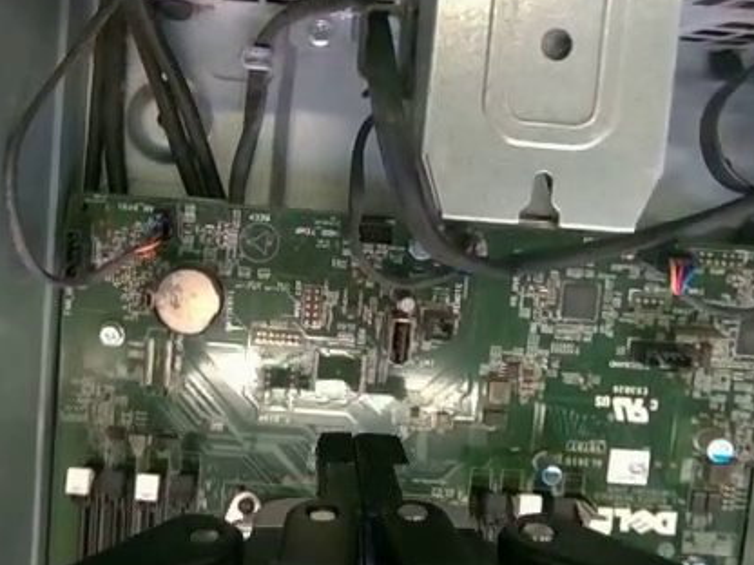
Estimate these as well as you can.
How wide does the hand have to open to take the coin cell battery near (189,297)?
That'd be about 2.3 cm.
Work out whether the metal drive cage near (551,19) or the coin cell battery near (189,297) is the more distant one.
The coin cell battery, it's more distant.
